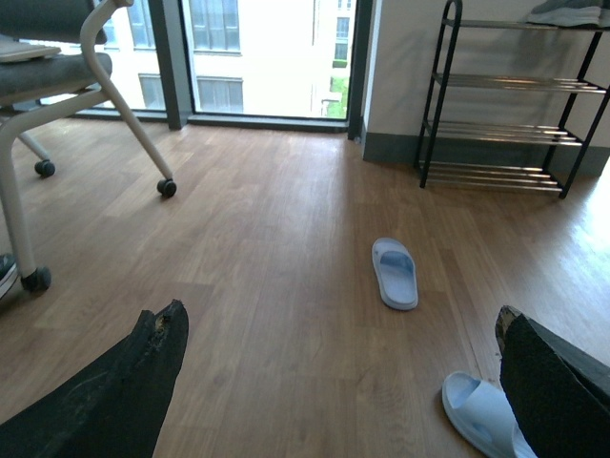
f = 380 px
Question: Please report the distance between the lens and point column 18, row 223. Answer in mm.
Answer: Point column 18, row 223 sits about 768 mm away.

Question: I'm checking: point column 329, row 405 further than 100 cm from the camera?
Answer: no

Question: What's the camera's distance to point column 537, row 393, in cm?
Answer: About 8.3 cm from the camera.

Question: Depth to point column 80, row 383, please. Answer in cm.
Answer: That's 7.0 cm.

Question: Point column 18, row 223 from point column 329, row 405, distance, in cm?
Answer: It's about 70.8 cm.

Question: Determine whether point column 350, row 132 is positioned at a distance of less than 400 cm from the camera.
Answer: yes

